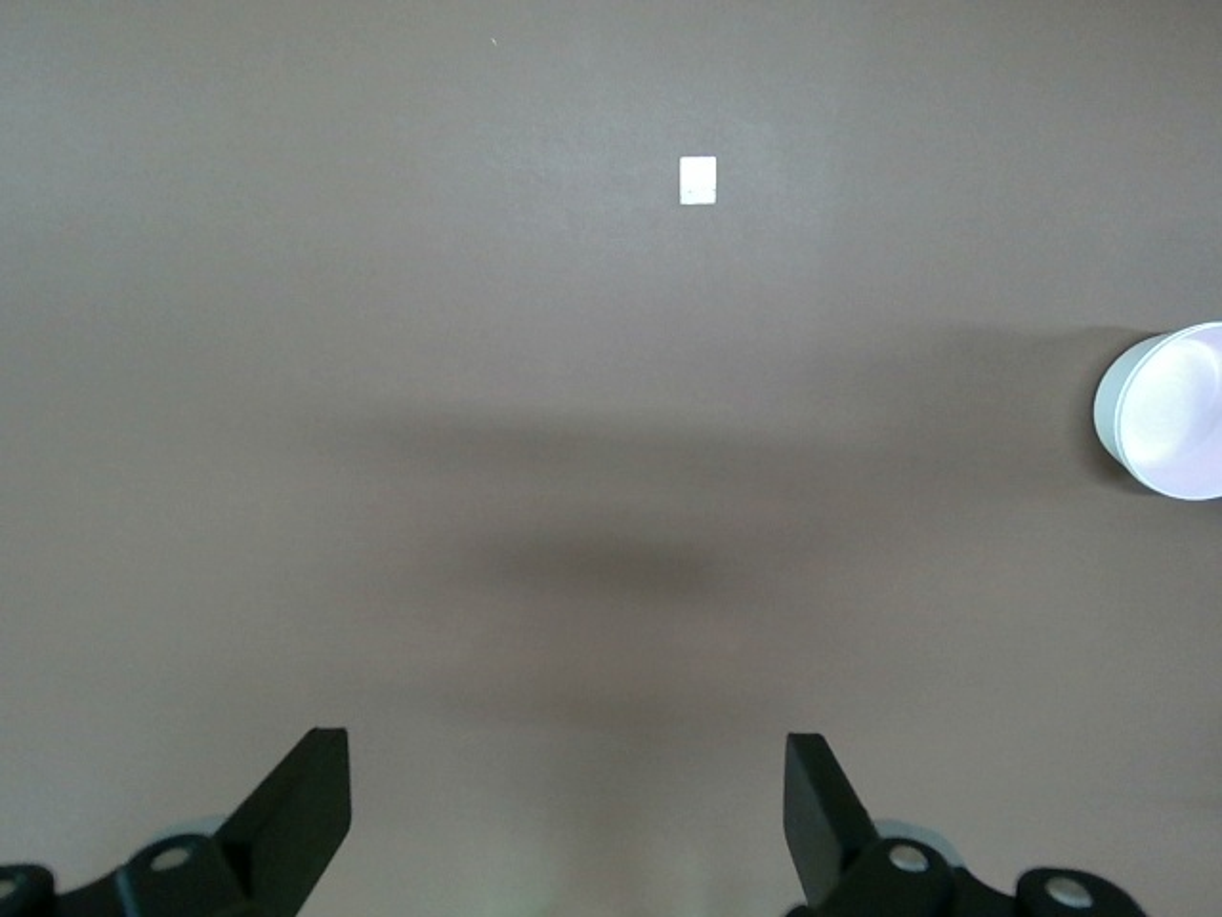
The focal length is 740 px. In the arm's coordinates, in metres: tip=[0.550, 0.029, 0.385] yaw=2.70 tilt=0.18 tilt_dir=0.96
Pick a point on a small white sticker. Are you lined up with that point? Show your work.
Small white sticker: pixel (697, 170)
Where the gripper would land: (617, 411)
Error right in the picture: about 0.057 m
Error up in the picture: about 0.162 m
Picture right, in the arm's axes = (cos(yaw), sin(yaw)) = (cos(2.70), sin(2.70)) = (-0.904, 0.427)
Picture up, in the arm's axes = (-sin(yaw), cos(yaw)) = (-0.427, -0.904)
Move = error right * picture right + error up * picture up = 0.057 * (-0.904, 0.427) + 0.162 * (-0.427, -0.904) = (-0.121, -0.122) m
Goal = tip + move = (0.550, 0.029) + (-0.121, -0.122) = (0.429, -0.093) m
Distance to move = sqrt((-0.121)^2 + (-0.122)^2) = 0.172 m
Lined up (within 0.02 m)? 0.172 >= 0.02, so no
